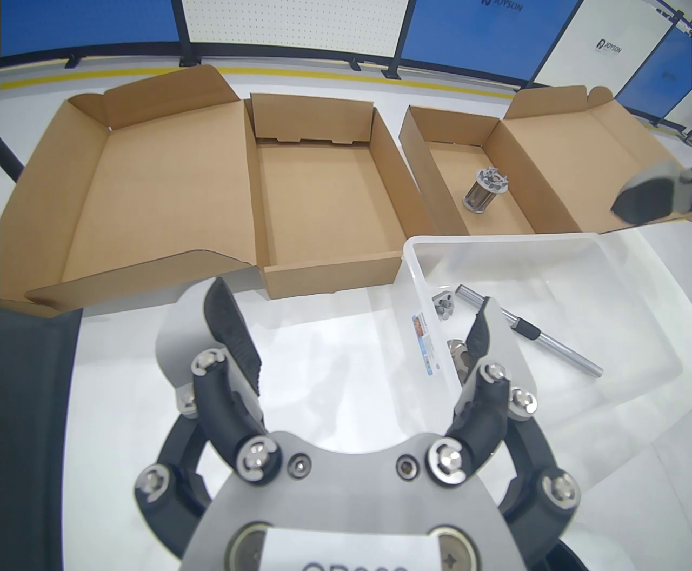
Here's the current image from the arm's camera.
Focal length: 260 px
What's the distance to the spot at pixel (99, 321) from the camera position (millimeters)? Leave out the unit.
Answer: 272
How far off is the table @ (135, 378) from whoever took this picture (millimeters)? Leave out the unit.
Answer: 252
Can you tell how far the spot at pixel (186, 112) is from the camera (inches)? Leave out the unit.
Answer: 14.6
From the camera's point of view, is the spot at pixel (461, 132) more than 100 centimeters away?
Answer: No
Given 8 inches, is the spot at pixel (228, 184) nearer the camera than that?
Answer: No
